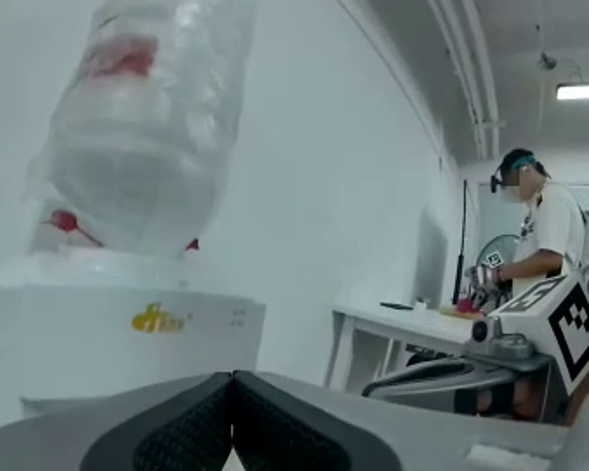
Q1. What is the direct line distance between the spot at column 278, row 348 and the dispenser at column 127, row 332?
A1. 69.0 cm.

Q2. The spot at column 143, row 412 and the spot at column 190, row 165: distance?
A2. 28.3 cm.

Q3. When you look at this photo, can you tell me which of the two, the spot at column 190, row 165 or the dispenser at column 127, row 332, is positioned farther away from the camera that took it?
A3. The spot at column 190, row 165.

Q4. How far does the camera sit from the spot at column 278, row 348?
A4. 81.8 cm.

